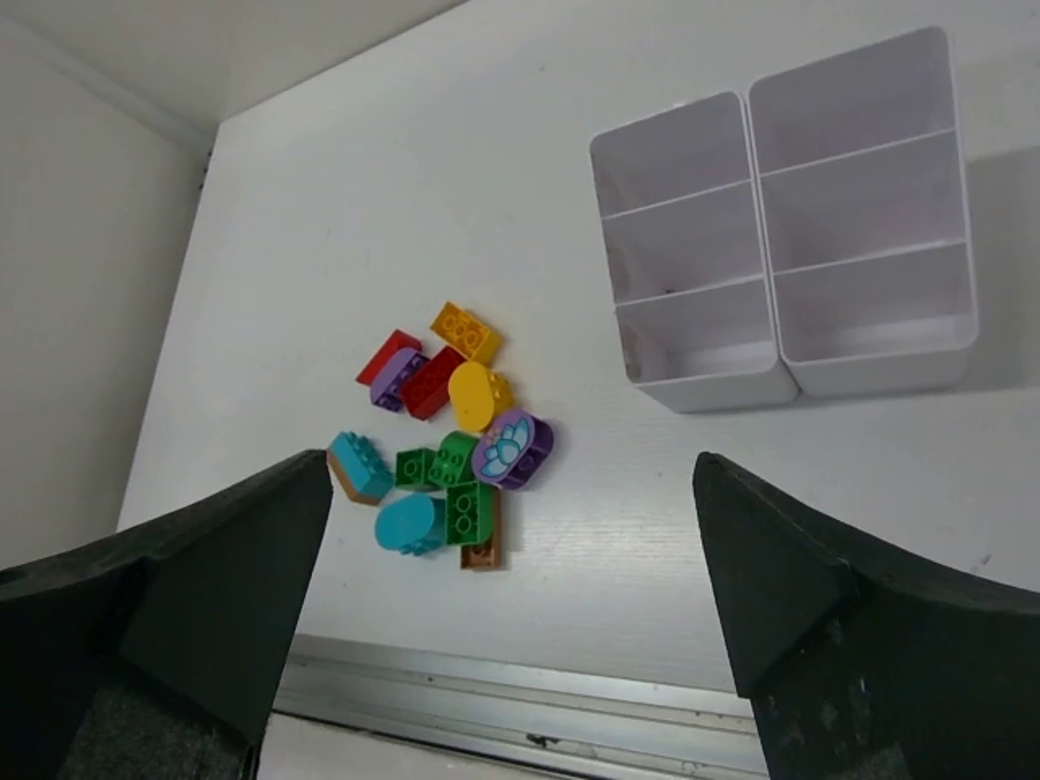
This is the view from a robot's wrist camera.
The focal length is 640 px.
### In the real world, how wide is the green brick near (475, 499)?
38 millimetres, roughly.

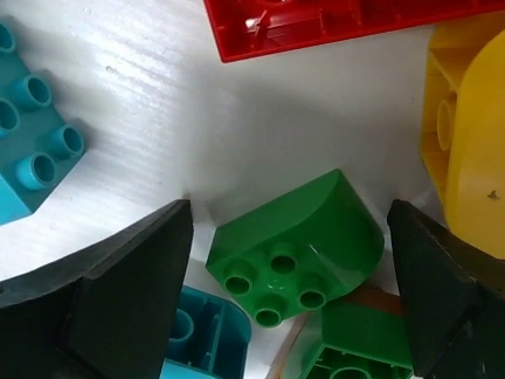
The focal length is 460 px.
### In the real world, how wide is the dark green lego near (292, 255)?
35 millimetres, roughly.

